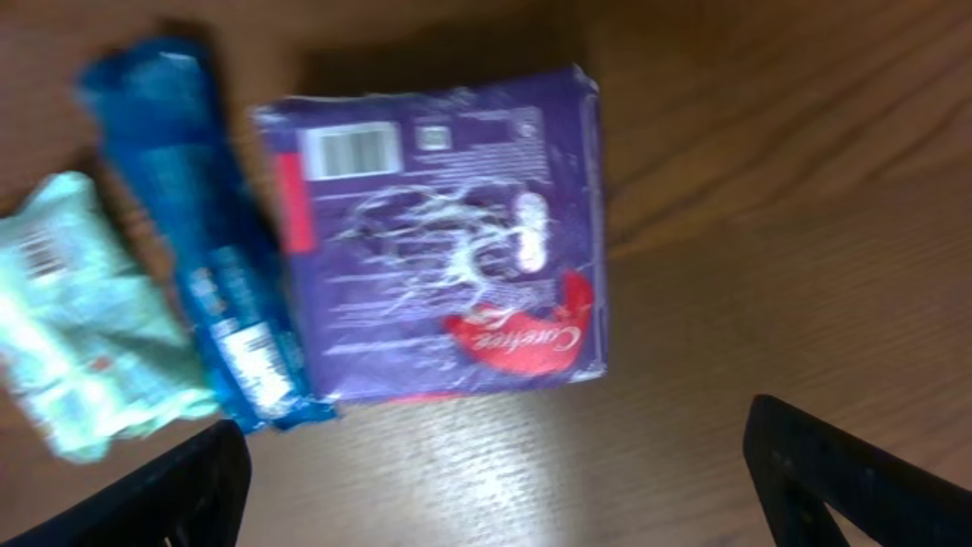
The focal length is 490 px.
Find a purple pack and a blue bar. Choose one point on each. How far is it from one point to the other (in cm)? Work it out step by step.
Purple pack: pixel (441, 242), depth ≈ 18.4 cm
Blue bar: pixel (205, 274), depth ≈ 20.4 cm
Gap in the image plane ≈ 10.1 cm
Depth gap = 20.4 - 18.4 = 2.0 cm
Distance = √(gap in the image plane² + depth gap²) = √(10.1² + 2.0²) = 10.3 cm
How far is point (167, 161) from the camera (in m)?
0.196
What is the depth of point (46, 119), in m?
0.225
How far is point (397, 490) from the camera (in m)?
0.272
